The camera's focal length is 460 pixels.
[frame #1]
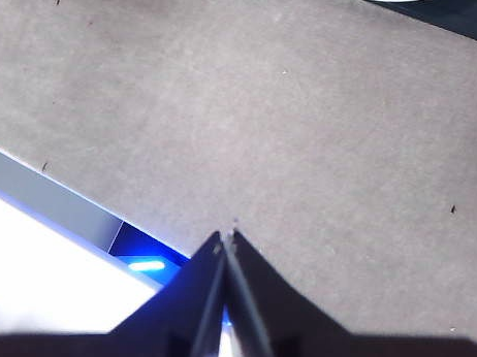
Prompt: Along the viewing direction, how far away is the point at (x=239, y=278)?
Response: 10.3 cm from the camera.

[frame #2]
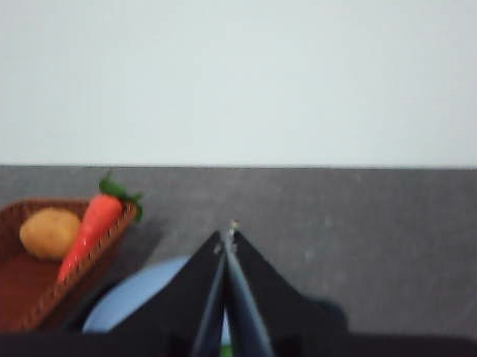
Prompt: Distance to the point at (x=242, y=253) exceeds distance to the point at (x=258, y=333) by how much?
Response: My estimate is 2.9 cm.

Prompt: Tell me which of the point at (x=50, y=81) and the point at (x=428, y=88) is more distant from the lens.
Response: The farther one is the point at (x=50, y=81).

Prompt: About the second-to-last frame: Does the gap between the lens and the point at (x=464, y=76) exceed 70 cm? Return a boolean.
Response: false

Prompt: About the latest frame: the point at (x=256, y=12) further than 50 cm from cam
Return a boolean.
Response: true

